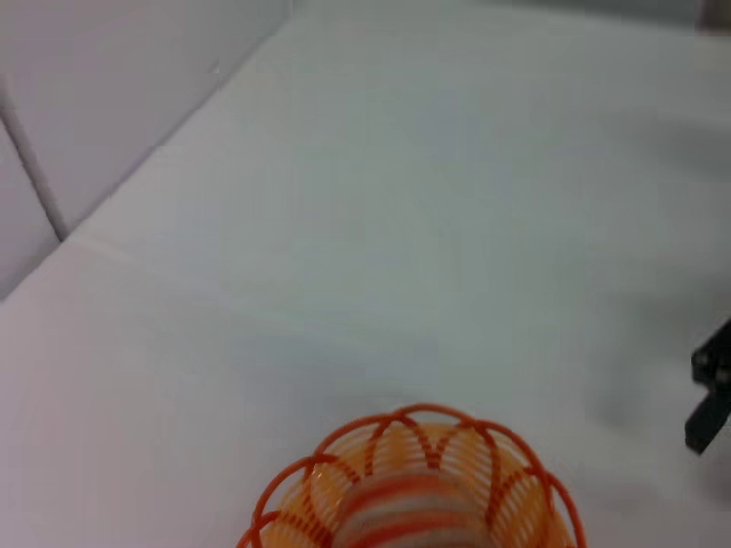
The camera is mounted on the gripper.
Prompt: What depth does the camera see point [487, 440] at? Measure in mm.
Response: 292 mm, roughly.

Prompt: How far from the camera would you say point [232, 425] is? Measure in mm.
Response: It's about 346 mm away.

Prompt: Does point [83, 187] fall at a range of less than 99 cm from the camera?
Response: yes

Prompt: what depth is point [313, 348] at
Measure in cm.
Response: Somewhere near 37.8 cm.

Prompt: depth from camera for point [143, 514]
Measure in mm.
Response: The camera is 315 mm from point [143, 514].

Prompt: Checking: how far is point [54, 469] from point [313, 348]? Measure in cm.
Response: approx 13.8 cm

